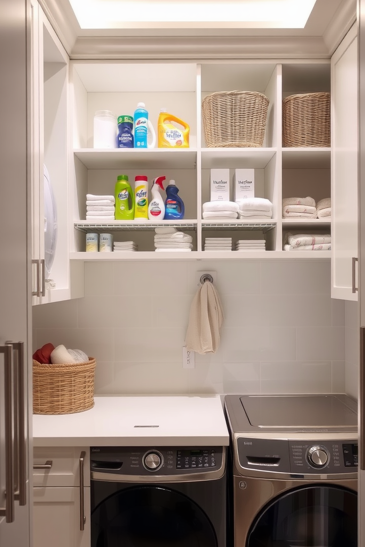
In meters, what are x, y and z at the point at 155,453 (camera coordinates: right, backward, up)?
(-0.10, -1.83, -0.67)

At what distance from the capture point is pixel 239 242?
214 centimetres

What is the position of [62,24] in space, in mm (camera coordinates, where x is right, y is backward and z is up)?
(-445, -1875, 925)

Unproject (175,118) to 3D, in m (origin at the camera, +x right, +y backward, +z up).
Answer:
(-0.03, -2.20, 0.68)

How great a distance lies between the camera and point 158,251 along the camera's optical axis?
83.5 inches

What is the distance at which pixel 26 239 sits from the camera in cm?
107

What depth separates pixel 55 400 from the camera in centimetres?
211

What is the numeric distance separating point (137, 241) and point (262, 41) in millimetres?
1029

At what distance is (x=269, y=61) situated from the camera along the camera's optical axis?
210cm

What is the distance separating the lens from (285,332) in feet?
7.99

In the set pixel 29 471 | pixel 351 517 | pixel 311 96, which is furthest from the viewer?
pixel 311 96

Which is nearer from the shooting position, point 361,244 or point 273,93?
point 361,244

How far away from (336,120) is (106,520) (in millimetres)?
1786

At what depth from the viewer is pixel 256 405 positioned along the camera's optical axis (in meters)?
2.23

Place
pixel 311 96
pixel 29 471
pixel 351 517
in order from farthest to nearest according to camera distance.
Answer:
pixel 311 96, pixel 351 517, pixel 29 471

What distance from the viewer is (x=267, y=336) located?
2435 mm

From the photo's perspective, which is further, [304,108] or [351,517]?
[304,108]

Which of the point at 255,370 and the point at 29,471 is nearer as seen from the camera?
the point at 29,471

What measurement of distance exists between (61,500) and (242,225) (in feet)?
4.28

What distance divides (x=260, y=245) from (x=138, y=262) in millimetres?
640

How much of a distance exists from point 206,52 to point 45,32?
67 cm

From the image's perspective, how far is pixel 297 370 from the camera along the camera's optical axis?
2.43 metres

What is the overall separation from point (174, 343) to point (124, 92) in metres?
1.24
